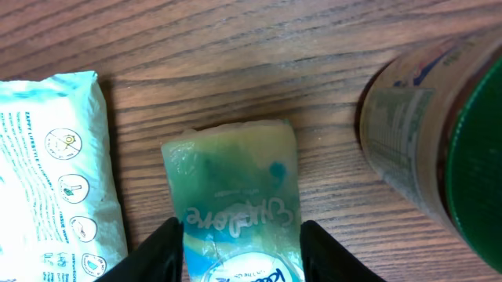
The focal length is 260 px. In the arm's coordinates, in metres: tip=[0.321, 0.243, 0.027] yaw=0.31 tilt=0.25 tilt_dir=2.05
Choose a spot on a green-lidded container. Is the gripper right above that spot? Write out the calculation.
Green-lidded container: at (427, 149)
Going straight down, the gripper lands at: (248, 227)
Offset right in the image ≈ 0.047 m
Offset up in the image ≈ 0.038 m
Image right, in the arm's axes = (cos(yaw), sin(yaw)) = (cos(0.31), sin(0.31)) = (0.952, 0.305)
Image up, in the arm's axes = (-sin(yaw), cos(yaw)) = (-0.305, 0.952)
Move = offset right × image right + offset up × image up = 0.047 × (0.952, 0.305) + 0.038 × (-0.305, 0.952) = (0.033, 0.051) m
New position = tip + move = (0.321, 0.243) + (0.033, 0.051) = (0.354, 0.294) m
Length of the move = √(0.033² + 0.051²) = 0.061 m
Lined up (within 0.02 m)? 0.061 ≥ 0.02, so no
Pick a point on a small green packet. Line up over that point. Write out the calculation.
Small green packet: at (231, 180)
Going straight down, the gripper lands at: (248, 227)
Offset right in the image ≈ -0.007 m
Offset up in the image ≈ 0.019 m
Image right, in the arm's axes = (cos(yaw), sin(yaw)) = (cos(0.31), sin(0.31)) = (0.952, 0.305)
Image up, in the arm's axes = (-sin(yaw), cos(yaw)) = (-0.305, 0.952)
Move = offset right × image right + offset up × image up = -0.007 × (0.952, 0.305) + 0.019 × (-0.305, 0.952) = (-0.012, 0.016) m
New position = tip + move = (0.321, 0.243) + (-0.012, 0.016) = (0.309, 0.259) m
Length of the move = √((-0.012)² + 0.016²) = 0.02000 m
Lined up already (within 0.02 m)? 0.02000 ≥ 0.02, so no
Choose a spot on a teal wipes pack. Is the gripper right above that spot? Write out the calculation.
Teal wipes pack: at (54, 172)
Going straight down, the gripper lands at: (248, 227)
Offset right in the image ≈ -0.080 m
Offset up in the image ≈ 0.019 m
Image right, in the arm's axes = (cos(yaw), sin(yaw)) = (cos(0.31), sin(0.31)) = (0.952, 0.305)
Image up, in the arm's axes = (-sin(yaw), cos(yaw)) = (-0.305, 0.952)
Move = offset right × image right + offset up × image up = -0.080 × (0.952, 0.305) + 0.019 × (-0.305, 0.952) = (-0.082, -0.006) m
New position = tip + move = (0.321, 0.243) + (-0.082, -0.006) = (0.239, 0.237) m
Length of the move = √((-0.082)² + (-0.006)²) = 0.082 m
Lined up (within 0.02 m)? 0.082 ≥ 0.02, so no
